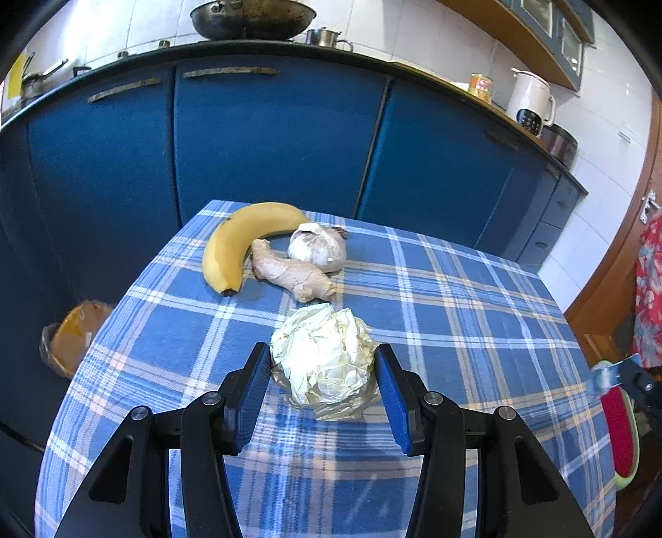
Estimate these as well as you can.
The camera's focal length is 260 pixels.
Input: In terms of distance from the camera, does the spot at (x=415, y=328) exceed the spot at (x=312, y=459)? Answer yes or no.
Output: Yes.
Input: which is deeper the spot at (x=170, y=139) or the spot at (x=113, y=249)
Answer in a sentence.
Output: Comparing the spot at (x=113, y=249) and the spot at (x=170, y=139), the more distant object is the spot at (x=113, y=249).
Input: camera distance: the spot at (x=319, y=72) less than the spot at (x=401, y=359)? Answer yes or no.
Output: No.
